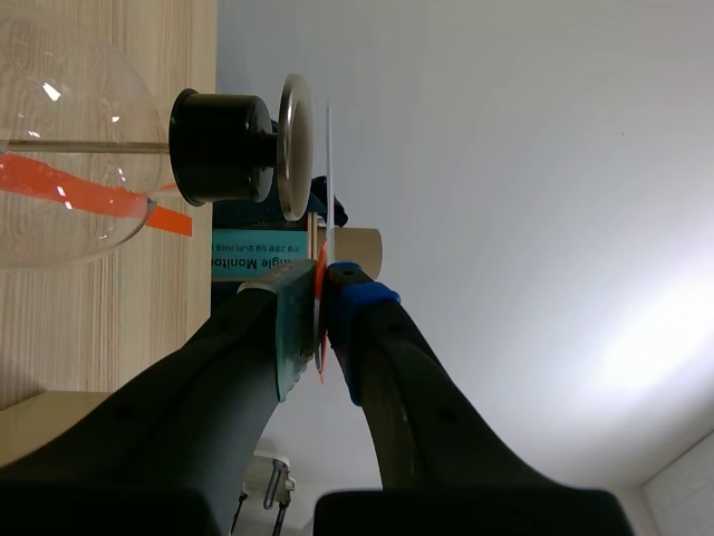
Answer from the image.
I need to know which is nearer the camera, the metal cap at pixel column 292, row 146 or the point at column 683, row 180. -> The nearer one is the metal cap at pixel column 292, row 146.
